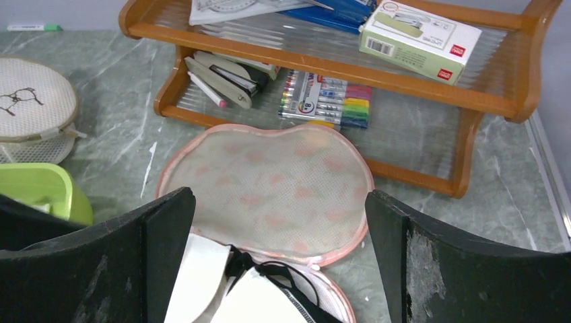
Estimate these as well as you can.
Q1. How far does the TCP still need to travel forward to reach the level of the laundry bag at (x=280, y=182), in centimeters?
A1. Approx. 16.8 centimeters.

